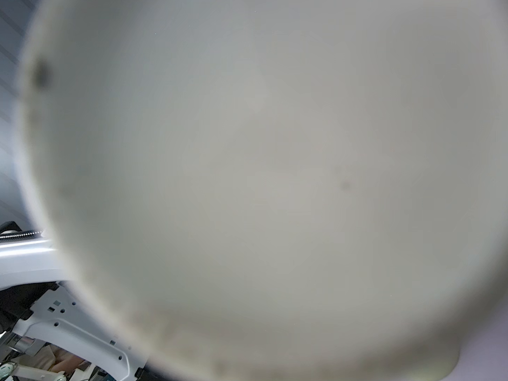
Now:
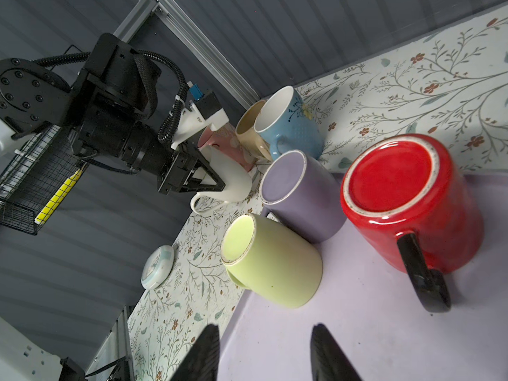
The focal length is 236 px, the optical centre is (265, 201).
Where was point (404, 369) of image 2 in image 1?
out of view
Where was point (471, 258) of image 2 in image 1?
out of view
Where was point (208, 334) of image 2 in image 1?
on the gripper
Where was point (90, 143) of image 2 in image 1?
moved
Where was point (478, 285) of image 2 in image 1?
out of view
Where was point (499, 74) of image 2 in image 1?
out of view
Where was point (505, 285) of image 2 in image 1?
out of view
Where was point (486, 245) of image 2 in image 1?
out of view
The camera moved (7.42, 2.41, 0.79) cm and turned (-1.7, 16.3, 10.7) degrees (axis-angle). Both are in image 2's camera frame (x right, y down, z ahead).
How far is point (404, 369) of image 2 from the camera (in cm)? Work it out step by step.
Match in image 1: out of view, so can't triangulate
Estimated depth ≈ 18.4 cm
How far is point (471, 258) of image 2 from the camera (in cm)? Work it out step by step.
Match in image 1: out of view, so can't triangulate
Estimated depth ≈ 18.7 cm
